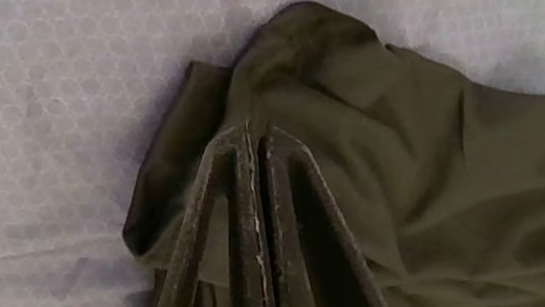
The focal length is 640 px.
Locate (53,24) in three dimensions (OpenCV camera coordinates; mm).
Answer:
(-79, -46, 219)

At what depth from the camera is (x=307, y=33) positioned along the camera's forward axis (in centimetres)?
24.7

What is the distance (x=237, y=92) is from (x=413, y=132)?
0.261 feet

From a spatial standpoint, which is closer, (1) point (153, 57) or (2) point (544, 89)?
(1) point (153, 57)

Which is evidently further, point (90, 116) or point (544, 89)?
point (544, 89)

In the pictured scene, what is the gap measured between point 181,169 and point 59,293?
88 millimetres

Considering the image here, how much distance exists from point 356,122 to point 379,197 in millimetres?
37

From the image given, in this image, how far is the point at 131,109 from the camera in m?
0.243

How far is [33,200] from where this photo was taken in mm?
245

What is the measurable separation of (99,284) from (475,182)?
173mm

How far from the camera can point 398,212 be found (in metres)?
0.282

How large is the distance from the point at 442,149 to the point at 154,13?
0.451 feet

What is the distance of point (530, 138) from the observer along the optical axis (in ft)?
0.971

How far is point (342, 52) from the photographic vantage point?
248mm

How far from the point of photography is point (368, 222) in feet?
0.889

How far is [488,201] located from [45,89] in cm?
20.3

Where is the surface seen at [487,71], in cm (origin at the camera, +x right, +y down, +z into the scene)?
(9.3, -3.6, 29.2)

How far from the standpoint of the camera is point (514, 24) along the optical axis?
28.8 cm

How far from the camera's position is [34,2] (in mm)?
214

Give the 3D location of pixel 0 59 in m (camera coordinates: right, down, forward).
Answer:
(-0.098, -0.034, 0.217)
